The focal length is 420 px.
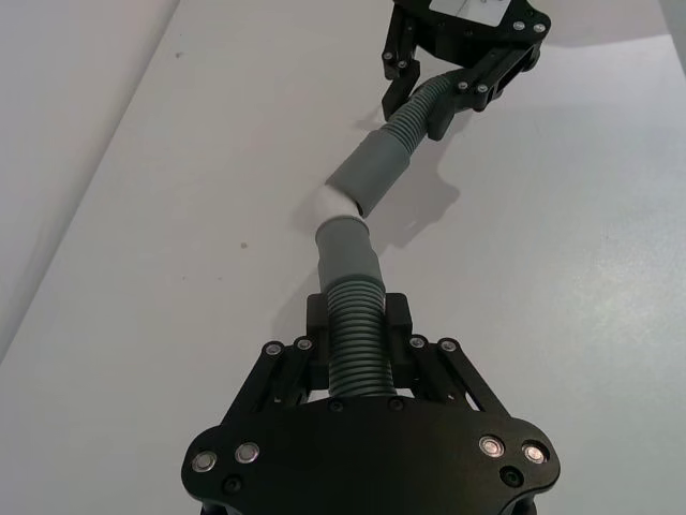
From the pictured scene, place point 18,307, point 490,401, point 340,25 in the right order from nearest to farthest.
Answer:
point 490,401, point 18,307, point 340,25

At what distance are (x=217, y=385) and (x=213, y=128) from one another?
0.236 m

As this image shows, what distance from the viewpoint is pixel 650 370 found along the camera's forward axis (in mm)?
231

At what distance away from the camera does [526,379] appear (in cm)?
23.1

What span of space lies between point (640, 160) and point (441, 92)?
18.7 centimetres

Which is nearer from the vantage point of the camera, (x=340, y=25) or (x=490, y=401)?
(x=490, y=401)

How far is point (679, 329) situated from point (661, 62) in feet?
0.743

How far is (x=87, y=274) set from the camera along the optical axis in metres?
0.284

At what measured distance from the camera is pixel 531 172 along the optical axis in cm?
30.9

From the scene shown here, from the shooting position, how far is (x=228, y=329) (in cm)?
25.6

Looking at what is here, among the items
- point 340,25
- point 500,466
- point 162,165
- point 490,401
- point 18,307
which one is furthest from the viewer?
point 340,25

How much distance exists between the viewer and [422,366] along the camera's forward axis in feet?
0.460

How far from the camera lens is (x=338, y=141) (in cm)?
35.2

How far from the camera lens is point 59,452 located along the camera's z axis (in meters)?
0.218

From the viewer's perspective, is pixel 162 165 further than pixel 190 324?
Yes

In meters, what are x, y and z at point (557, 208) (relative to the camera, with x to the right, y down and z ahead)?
(0.151, -0.035, 0.293)

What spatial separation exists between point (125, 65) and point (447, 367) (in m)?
0.442

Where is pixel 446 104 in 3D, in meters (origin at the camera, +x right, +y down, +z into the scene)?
(0.052, -0.077, 0.209)

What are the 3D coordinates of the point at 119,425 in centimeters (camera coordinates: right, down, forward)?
(-12.0, 9.0, 22.5)

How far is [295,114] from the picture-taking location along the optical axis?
0.379m

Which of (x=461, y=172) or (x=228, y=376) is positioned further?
(x=461, y=172)

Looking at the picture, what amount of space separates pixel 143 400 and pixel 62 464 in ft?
0.152

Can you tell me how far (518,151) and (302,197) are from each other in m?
0.167
